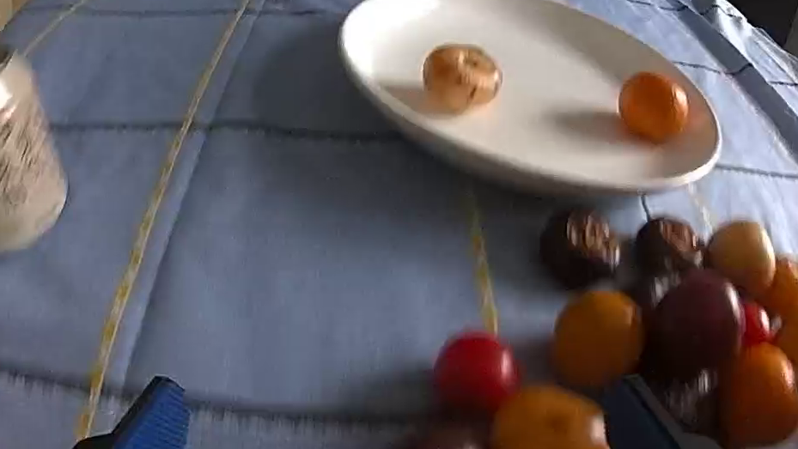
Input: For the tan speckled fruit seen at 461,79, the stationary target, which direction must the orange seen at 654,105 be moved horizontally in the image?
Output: left
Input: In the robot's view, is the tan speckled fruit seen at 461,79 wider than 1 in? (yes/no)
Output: Yes
